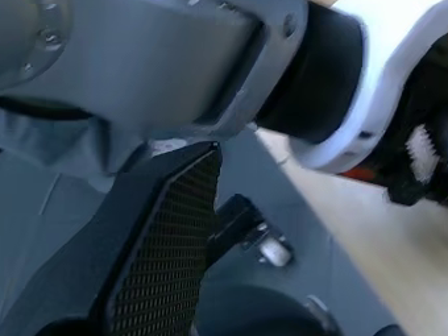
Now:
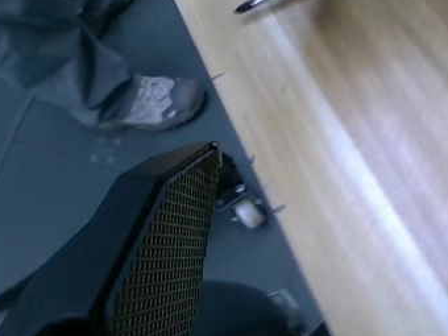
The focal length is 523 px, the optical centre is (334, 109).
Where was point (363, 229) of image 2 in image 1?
hidden
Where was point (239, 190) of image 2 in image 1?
[261, 228]
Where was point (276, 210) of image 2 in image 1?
[279, 161]
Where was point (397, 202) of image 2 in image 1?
hidden
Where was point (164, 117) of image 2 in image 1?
hidden
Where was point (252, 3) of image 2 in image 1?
hidden
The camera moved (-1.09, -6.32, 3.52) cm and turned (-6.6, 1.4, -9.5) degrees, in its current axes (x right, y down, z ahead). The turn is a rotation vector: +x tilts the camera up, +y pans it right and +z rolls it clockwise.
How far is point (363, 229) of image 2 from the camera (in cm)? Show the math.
In image 1: hidden, so can't triangulate
Depth ≈ 25.2 cm
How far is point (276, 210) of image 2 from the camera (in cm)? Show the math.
In image 1: (279, 161)
Lens distortion: small
Without the rotation = (279, 161) rotated by (6.6, -1.4, 9.5) degrees = (263, 90)
Parallax in y = 90 − 210 = -120 px
Pixels from centre = 90 − 109 = -19 px
Depth = (focal length × move down − pixels from centre × move ahead) / parallax = (523 × (-6.32) − (-19) × 3.52) / (-120) = (-3305.36 − (-66.88)) / (-120) = -3238.48 / (-120) = 27.0 cm
